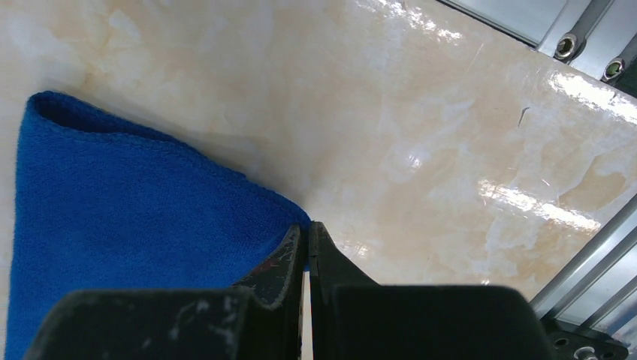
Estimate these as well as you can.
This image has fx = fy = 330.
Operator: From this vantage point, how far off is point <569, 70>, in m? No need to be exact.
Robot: It's about 0.14 metres away.
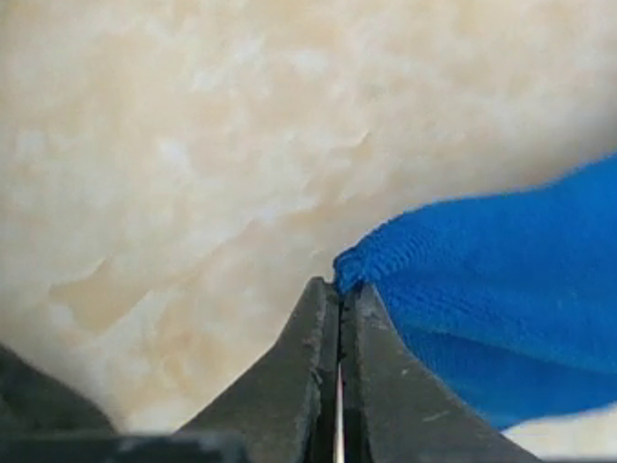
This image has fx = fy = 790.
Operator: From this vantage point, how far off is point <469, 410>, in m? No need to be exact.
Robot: It's about 0.09 metres away.
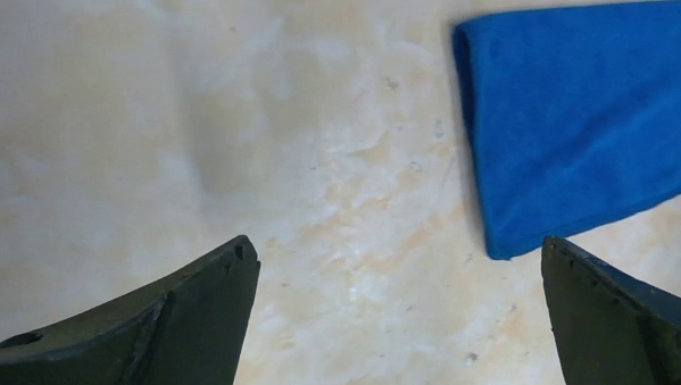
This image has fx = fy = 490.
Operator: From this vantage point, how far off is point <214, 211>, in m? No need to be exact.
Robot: It's about 0.23 metres away.
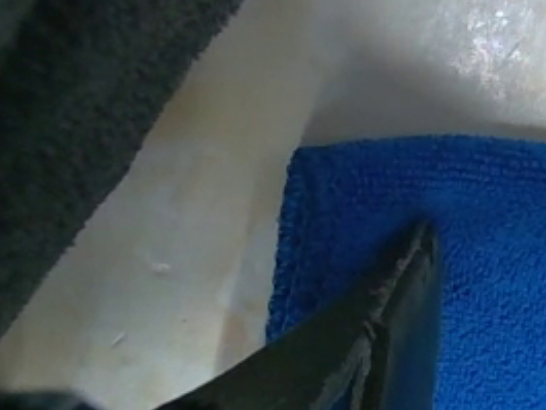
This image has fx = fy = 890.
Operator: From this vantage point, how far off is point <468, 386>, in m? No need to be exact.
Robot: It's about 0.16 metres away.
